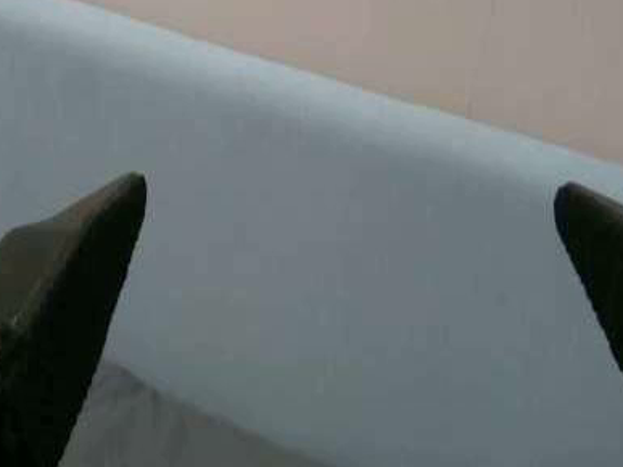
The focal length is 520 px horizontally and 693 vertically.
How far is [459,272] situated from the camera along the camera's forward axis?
0.67m

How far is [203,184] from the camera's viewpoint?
702 millimetres

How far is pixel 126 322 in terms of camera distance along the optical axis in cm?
75.9

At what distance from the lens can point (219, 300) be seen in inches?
28.65

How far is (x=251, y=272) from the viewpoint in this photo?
713 millimetres

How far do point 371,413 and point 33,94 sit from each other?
1.881 ft

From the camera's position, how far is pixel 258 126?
26.65 inches

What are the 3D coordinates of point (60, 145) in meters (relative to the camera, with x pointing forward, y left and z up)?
(0.727, 0.354, 0.093)

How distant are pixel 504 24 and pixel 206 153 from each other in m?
0.42

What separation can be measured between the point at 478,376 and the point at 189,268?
1.314 ft

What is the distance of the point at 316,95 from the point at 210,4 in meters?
0.22

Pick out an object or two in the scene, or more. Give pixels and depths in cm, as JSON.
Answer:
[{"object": "pale blue sofa", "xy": [358, 277], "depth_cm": 68.8}]

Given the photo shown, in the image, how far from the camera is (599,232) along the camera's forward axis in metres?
0.12

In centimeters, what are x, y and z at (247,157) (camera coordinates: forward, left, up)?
(68.6, 8.6, 7.6)

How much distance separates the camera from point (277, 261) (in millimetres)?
703
